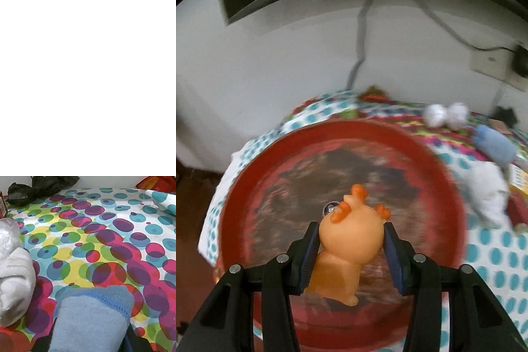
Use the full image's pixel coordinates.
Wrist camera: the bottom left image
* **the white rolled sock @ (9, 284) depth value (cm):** 11.4
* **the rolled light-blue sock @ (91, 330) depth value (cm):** 7.3
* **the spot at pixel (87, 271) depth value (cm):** 16.0
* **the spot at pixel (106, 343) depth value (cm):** 7.0
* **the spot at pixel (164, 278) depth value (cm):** 14.6
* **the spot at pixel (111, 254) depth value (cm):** 17.2
